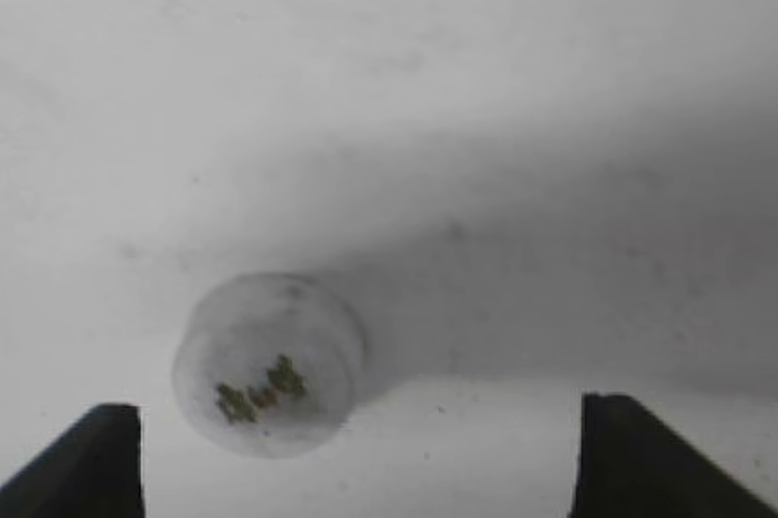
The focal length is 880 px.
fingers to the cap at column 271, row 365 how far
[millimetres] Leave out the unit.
37
